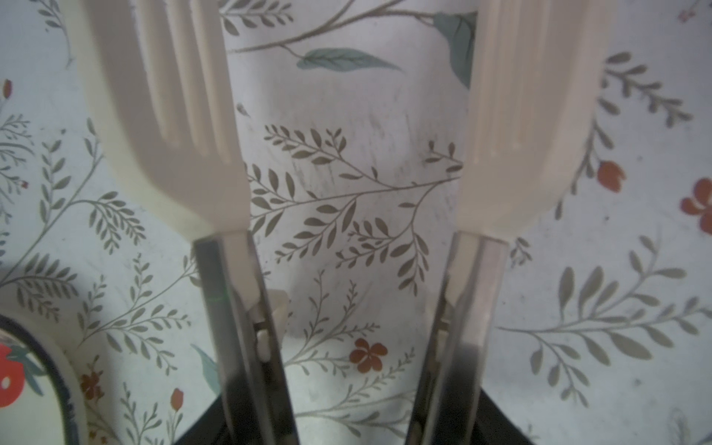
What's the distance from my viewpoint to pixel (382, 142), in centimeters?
Roughly 9.8 cm.

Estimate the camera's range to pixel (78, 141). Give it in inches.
Roughly 4.7 in.

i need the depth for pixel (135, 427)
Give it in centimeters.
Roughly 11.8 cm.

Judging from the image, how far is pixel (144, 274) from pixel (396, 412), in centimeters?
Roughly 12.5 cm.

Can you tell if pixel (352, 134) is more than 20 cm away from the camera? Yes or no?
No.

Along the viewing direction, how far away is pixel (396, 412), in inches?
Roughly 4.0 in.

